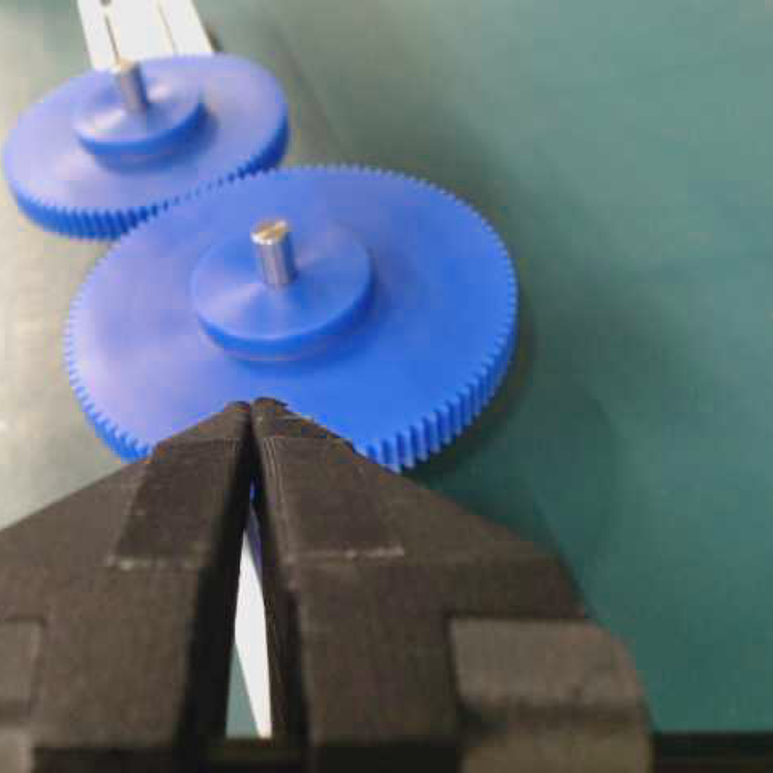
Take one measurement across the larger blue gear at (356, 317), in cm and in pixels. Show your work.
Real size ≈ 14.9 cm
Edges: (71, 306), (516, 324)
Apparent size = √((516 − 71)² + (324 − 306)²) = 445 px
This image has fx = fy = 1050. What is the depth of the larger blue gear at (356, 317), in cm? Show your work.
Distance = focal length × real size ÷ apparent size = 1050 × 14.9 ÷ 445 = 35.2 cm
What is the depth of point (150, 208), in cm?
39.4
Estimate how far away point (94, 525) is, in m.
0.099
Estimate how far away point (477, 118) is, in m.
0.490
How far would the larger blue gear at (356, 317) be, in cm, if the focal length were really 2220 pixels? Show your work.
Distance = focal length × real size ÷ apparent size = 2220 × 14.9 ÷ 445 = 74.3 cm
